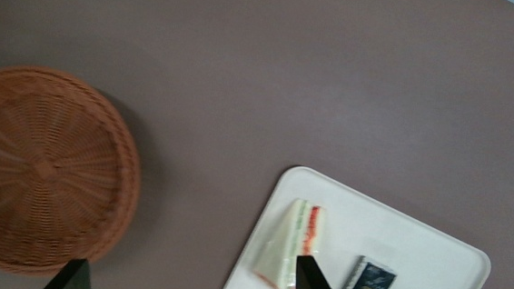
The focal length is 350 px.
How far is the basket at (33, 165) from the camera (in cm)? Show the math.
True size: about 28.3 cm
Edges: (44, 68), (44, 274)
Apparent size = 274 - 68 = 206 px
Distance from the camera = focal length * true size / apparent size = 350 * 28.3 / 206 = 48.1 cm
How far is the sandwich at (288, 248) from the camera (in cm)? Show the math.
True size: about 14.5 cm
Edges: (269, 284), (312, 205)
Apparent size = sqrt((312 - 269)^2 + (284 - 205)^2) = 90 px
Distance from the camera = focal length * true size / apparent size = 350 * 14.5 / 90 = 56.4 cm
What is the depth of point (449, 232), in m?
0.562
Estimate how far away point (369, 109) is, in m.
0.533
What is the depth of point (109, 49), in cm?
50.9
